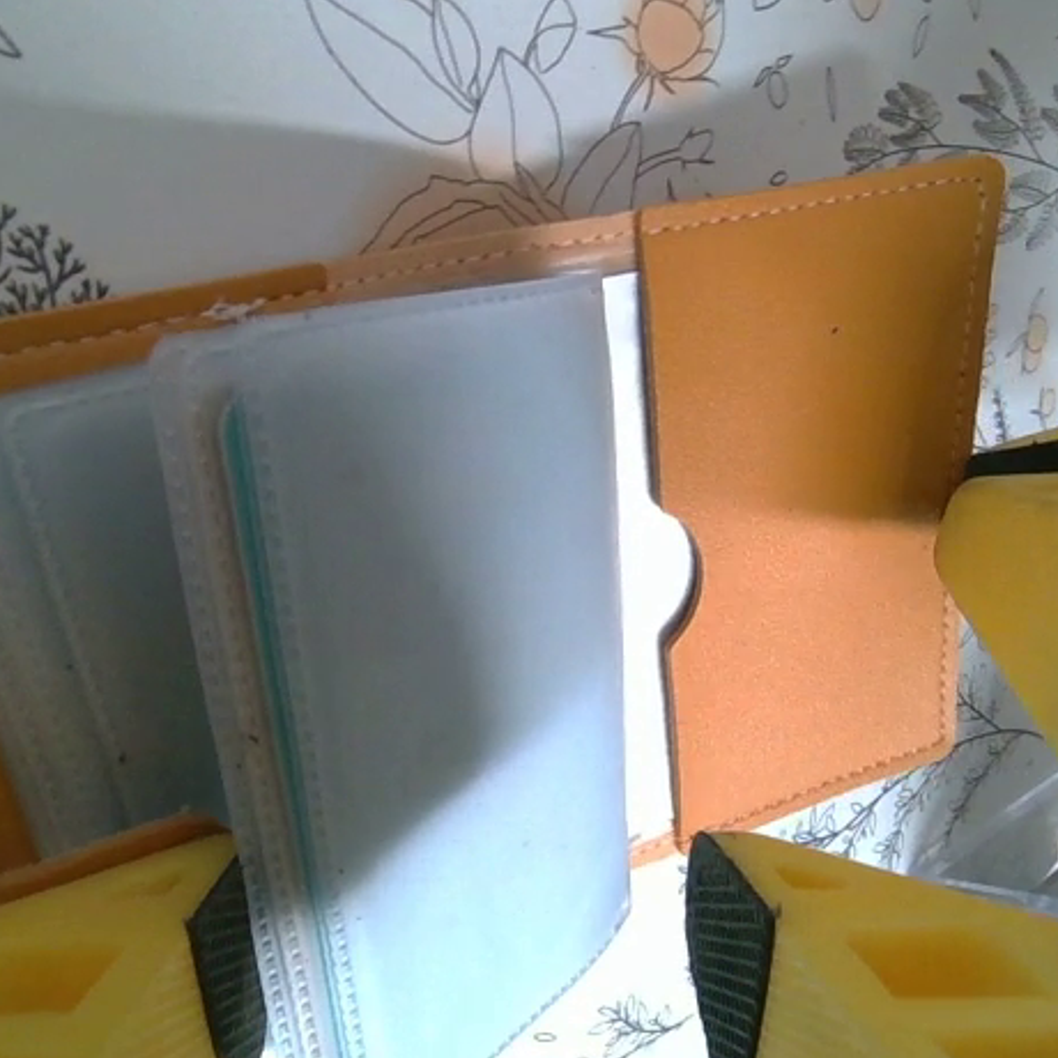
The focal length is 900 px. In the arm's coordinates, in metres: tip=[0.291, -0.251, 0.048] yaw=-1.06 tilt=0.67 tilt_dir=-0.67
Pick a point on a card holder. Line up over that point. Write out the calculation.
Card holder: pixel (394, 465)
Spot straight below the gripper: (435, 839)
Gap right in the image ≈ -0.005 m
Gap up in the image ≈ 0.043 m
Image right, in the arm's axes = (cos(yaw), sin(yaw)) = (cos(-1.06), sin(-1.06)) = (0.489, -0.872)
Image up, in the arm's axes = (-sin(yaw), cos(yaw)) = (0.872, 0.489)
Move = gap right · image right + gap up · image up = -0.005 · (0.489, -0.872) + 0.043 · (0.872, 0.489) = (0.035, 0.025) m
New position = tip + move = (0.291, -0.251) + (0.035, 0.025) = (0.326, -0.226) m
Length of the move = √(0.035² + 0.025²) = 0.043 m
Lined up to begin with (within 0.02 m)? 0.043 ≥ 0.02, so no
